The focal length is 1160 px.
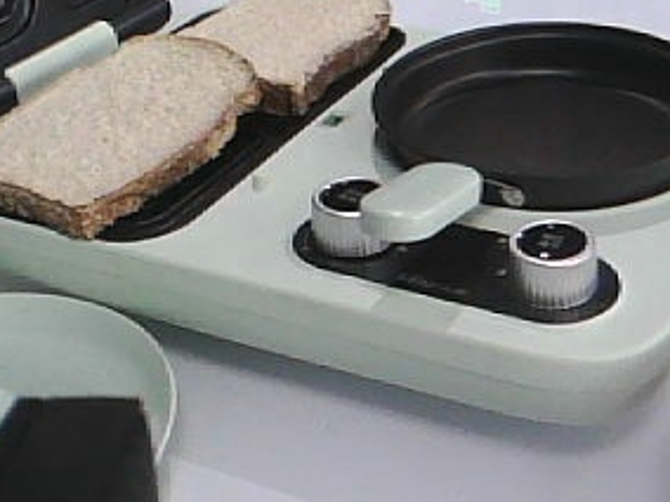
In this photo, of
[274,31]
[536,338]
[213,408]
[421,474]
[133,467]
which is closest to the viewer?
[133,467]

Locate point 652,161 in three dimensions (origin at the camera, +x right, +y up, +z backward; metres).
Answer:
(0.141, 0.039, -0.506)

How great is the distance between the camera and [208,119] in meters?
0.531

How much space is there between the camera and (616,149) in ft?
1.705

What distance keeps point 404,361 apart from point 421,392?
0.052 feet

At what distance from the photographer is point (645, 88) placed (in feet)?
1.849

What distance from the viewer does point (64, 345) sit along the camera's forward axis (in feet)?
1.675

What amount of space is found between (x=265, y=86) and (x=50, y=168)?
11.4 cm

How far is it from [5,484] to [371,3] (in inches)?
22.68

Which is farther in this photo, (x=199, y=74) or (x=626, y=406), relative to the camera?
(x=199, y=74)

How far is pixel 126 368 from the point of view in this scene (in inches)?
19.34

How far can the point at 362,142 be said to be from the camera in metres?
0.540

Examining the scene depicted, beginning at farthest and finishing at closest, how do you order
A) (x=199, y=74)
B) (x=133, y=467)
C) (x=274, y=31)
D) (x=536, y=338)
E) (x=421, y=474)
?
(x=274, y=31), (x=199, y=74), (x=421, y=474), (x=536, y=338), (x=133, y=467)

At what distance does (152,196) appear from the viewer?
19.95 inches

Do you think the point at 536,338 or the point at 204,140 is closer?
the point at 536,338

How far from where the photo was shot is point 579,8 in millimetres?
817

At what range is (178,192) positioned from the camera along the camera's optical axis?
20.18 inches

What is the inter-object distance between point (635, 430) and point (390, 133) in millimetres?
165

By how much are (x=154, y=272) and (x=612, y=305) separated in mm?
182

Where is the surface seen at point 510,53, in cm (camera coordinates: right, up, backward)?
(9.1, 10.3, -59.2)

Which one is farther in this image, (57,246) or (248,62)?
(248,62)

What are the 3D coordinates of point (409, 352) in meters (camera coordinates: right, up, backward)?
(0.027, -0.037, -0.428)

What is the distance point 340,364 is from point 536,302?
82 millimetres
